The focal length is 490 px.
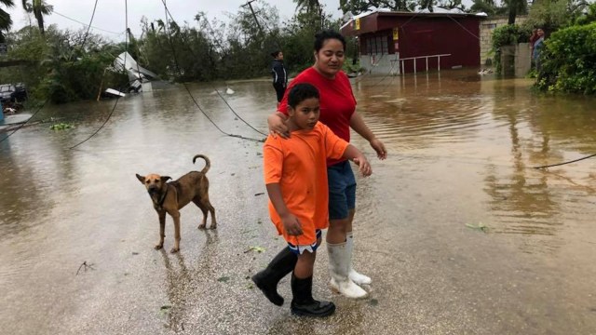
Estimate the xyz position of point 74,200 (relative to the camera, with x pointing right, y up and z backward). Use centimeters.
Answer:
(-300, -44, -661)

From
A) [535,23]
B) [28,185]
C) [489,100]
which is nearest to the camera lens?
[28,185]

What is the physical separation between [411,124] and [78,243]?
7.27 metres

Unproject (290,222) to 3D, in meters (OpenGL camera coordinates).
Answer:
(-0.04, -0.30, -2.69)

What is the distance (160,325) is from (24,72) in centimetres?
2782

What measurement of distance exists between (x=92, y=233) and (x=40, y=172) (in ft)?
13.9

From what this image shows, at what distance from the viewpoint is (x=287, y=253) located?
3080mm

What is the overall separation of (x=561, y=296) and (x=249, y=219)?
9.98ft

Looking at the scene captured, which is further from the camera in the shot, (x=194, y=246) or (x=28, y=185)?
(x=28, y=185)

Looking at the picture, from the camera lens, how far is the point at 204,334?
3.05 metres

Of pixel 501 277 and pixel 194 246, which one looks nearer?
pixel 501 277

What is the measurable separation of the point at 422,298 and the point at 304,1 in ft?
133

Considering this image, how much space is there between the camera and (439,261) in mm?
3793

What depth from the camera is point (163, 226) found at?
4582 mm

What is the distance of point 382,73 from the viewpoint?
28859 mm

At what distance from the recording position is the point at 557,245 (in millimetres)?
3938

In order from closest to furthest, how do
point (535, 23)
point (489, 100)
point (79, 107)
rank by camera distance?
point (489, 100)
point (535, 23)
point (79, 107)

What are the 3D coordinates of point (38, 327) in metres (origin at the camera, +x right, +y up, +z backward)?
(-1.75, -1.08, -3.33)

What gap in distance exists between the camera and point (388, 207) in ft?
17.0

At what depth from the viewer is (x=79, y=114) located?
1905cm

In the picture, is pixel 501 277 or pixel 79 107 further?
pixel 79 107

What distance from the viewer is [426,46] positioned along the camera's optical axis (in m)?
28.3

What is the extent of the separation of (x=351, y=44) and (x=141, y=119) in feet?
72.7
